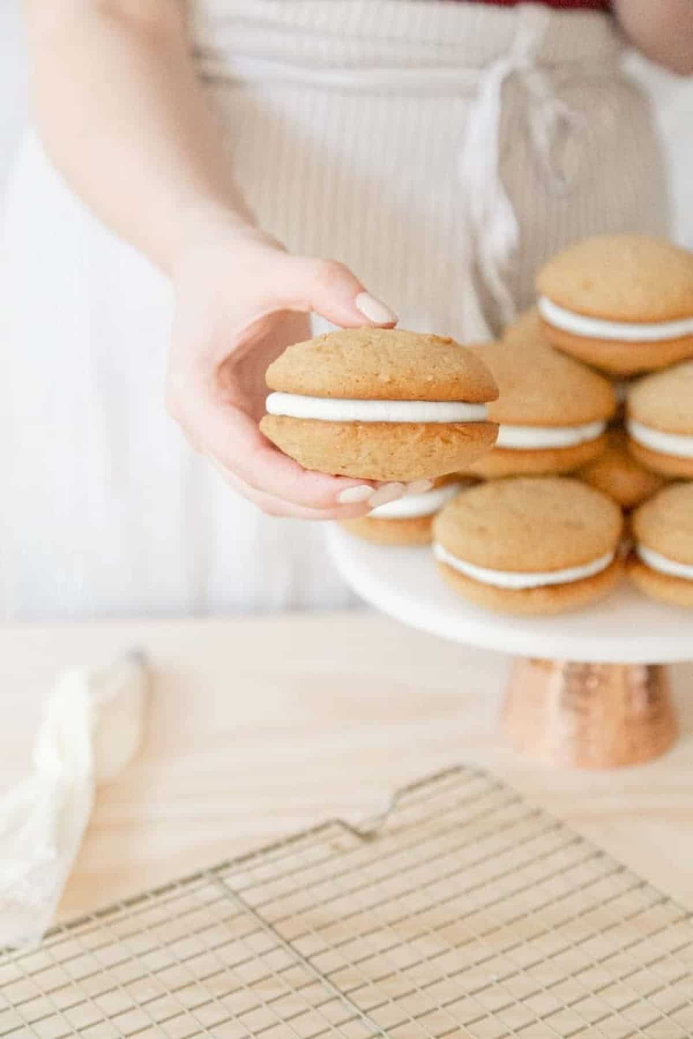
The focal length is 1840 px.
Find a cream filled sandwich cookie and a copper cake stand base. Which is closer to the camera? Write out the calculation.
Cream filled sandwich cookie: pixel (380, 405), depth: about 62.1 cm
Copper cake stand base: pixel (589, 712), depth: about 79.4 cm
Comparison: 62.1 < 79.4
Closer: cream filled sandwich cookie
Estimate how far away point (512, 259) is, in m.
0.902
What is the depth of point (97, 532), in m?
0.985
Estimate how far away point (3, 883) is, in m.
0.689
